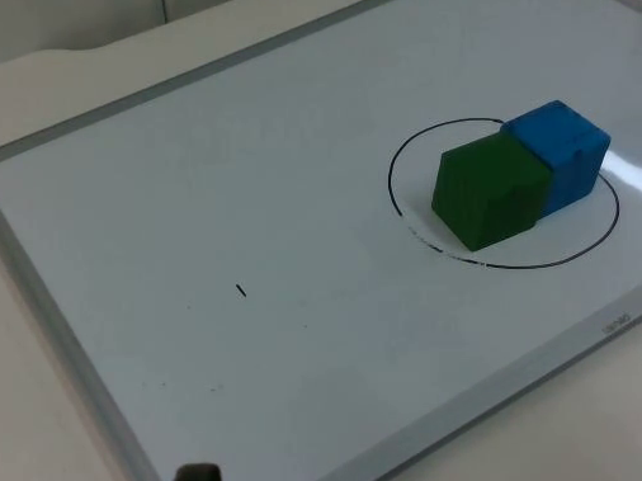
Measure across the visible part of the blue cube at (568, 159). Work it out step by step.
Actual size ≈ 6.7 cm
Endpoints: (543, 106), (585, 196)
Size in the image = √((585 - 543)² + (196 - 106)²) = 99 px
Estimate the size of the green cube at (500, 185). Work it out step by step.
Actual size ≈ 7.4 cm
Endpoints: (435, 211), (546, 167)
Size in the image = √((546 - 435)² + (211 - 167)²) = 119 px
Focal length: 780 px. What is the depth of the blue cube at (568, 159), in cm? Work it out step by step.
Depth = focal length · actual size / size in the image = 780 · 6.7 / 99 = 52.8 cm
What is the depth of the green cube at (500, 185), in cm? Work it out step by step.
Depth = focal length · actual size / size in the image = 780 · 7.4 / 119 = 48.5 cm
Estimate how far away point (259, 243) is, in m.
0.534
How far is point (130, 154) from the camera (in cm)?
60.7
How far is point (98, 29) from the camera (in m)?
0.745
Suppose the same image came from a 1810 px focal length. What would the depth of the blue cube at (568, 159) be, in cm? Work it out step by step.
Depth = focal length · actual size / size in the image = 1810 · 6.7 / 99 = 122.5 cm
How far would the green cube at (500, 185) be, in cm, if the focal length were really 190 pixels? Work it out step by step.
Depth = focal length · actual size / size in the image = 190 · 7.4 / 119 = 11.8 cm
